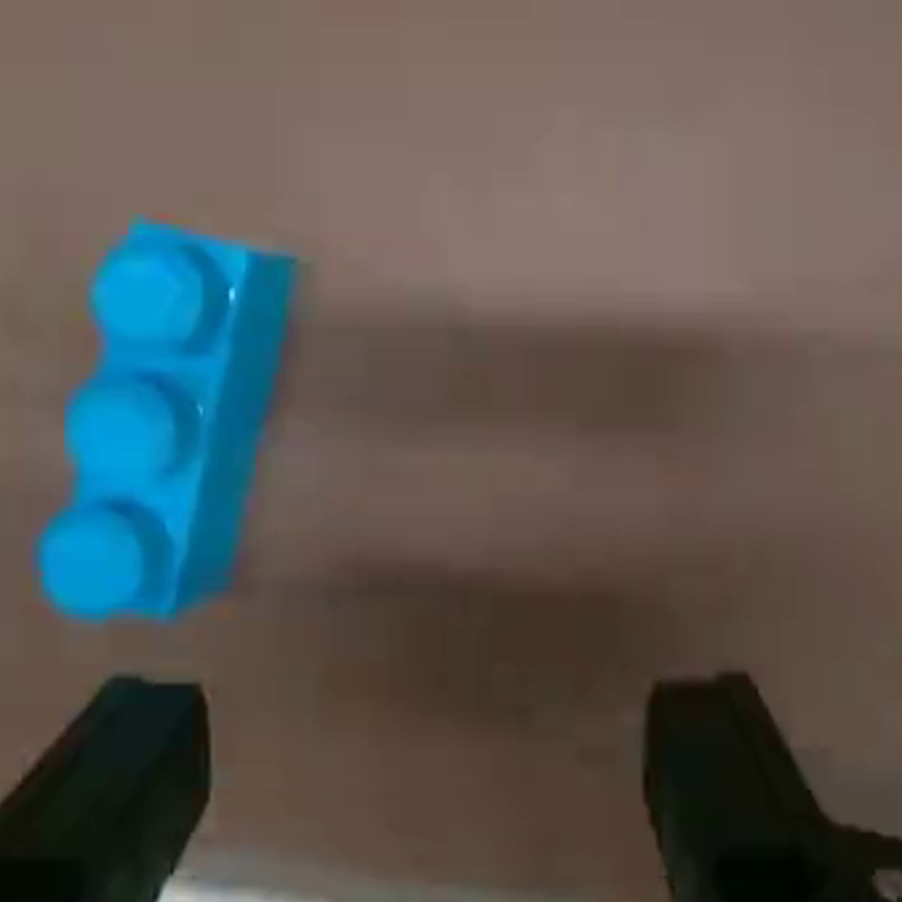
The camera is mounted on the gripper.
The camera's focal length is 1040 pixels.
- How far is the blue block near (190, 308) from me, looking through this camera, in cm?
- about 23.0 centimetres
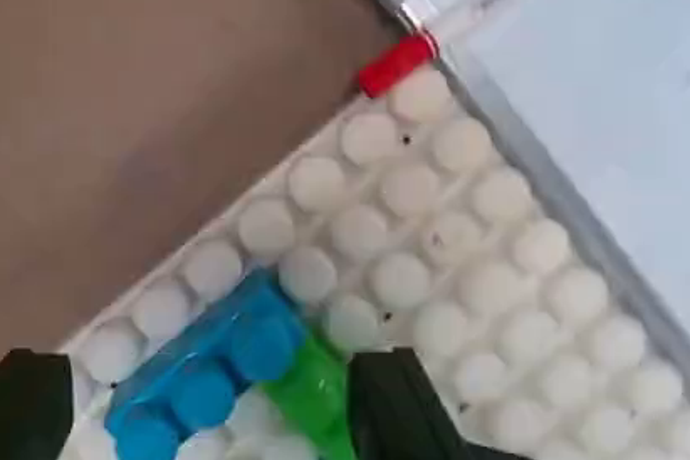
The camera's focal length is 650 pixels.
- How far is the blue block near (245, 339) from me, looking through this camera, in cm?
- about 26.8 centimetres
